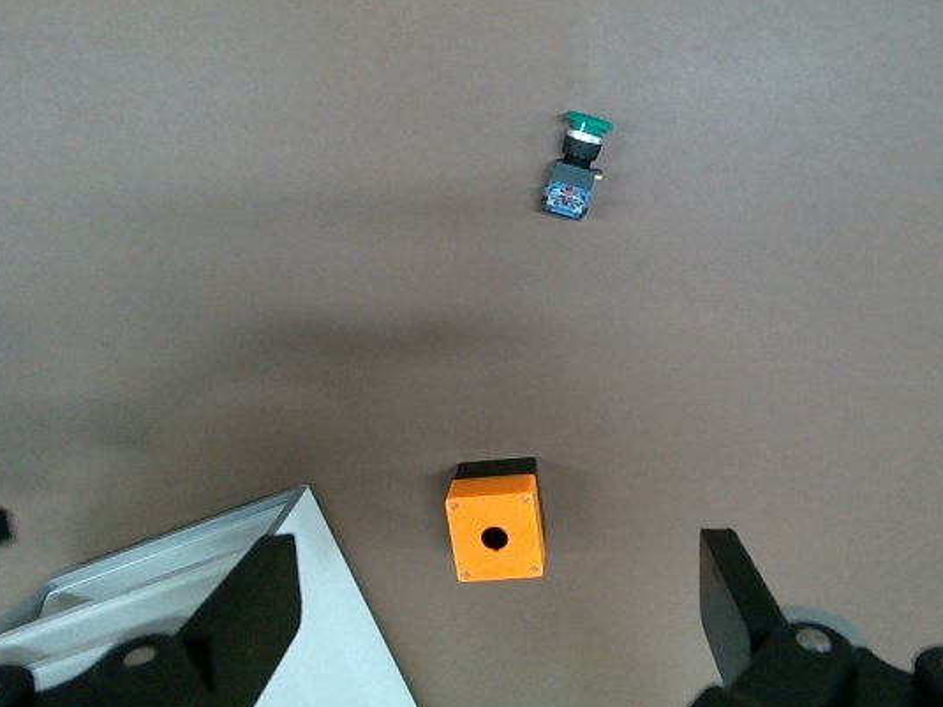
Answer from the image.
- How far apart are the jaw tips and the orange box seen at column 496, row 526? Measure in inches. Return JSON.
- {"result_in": 16.2}
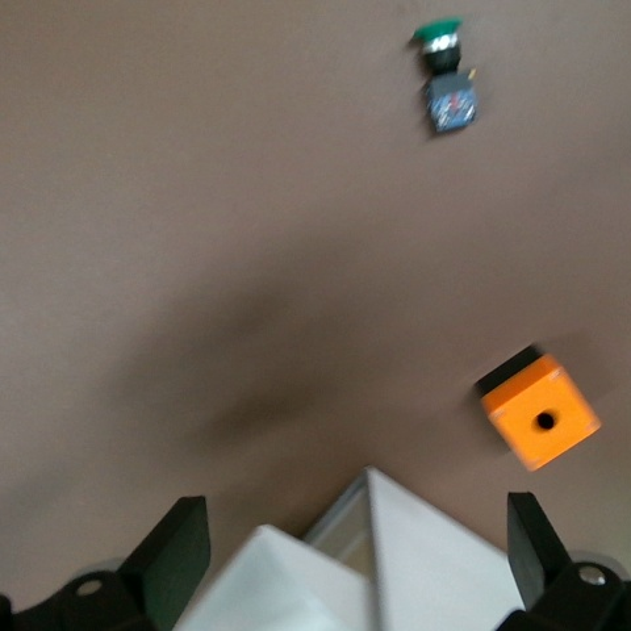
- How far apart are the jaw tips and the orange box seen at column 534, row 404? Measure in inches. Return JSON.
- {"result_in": 12.6}
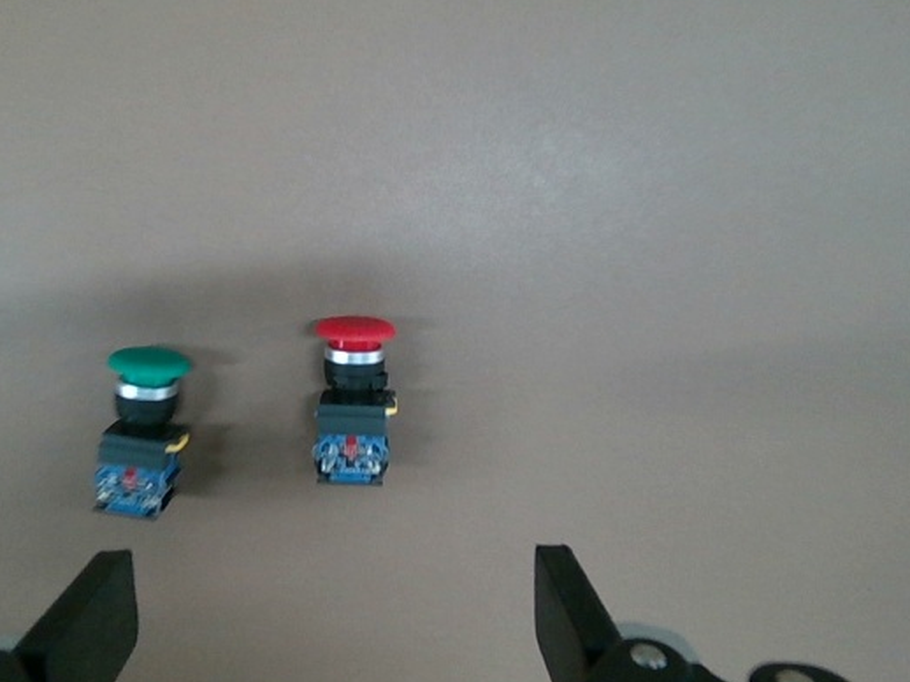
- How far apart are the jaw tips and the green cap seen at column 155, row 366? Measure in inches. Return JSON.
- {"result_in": 7.6}
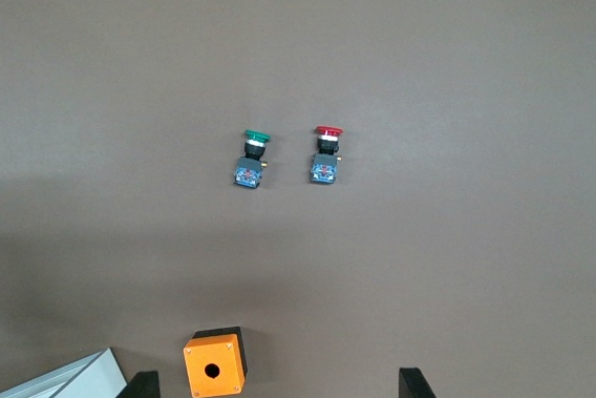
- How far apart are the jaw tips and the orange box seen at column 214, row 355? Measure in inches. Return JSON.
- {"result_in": 17.6}
